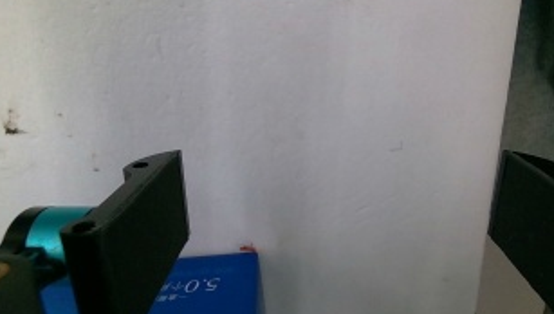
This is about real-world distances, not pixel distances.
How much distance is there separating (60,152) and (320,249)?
0.152m

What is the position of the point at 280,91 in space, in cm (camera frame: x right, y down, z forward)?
(0.2, -3.4, 20.4)

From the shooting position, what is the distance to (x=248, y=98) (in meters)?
0.204

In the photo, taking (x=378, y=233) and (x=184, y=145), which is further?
(x=378, y=233)

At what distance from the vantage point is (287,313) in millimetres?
248

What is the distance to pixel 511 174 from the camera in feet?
0.308

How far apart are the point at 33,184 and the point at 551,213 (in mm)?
231

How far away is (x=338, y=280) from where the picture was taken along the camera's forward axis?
24.2 centimetres

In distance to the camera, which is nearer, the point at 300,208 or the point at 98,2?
the point at 98,2

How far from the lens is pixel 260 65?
19.9 centimetres

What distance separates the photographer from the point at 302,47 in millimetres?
197

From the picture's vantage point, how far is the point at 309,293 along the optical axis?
244mm

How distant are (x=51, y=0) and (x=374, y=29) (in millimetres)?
152

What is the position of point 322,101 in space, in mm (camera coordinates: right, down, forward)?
(24, -29, 206)

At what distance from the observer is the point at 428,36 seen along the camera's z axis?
197 mm

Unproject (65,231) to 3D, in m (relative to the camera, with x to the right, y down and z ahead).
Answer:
(-0.036, 0.013, 0.069)

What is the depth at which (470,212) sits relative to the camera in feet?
0.756

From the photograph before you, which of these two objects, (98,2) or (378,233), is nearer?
(98,2)

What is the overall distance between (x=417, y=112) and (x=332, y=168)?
5.6cm

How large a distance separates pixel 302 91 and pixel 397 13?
61 millimetres

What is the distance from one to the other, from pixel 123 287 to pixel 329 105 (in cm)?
15.3
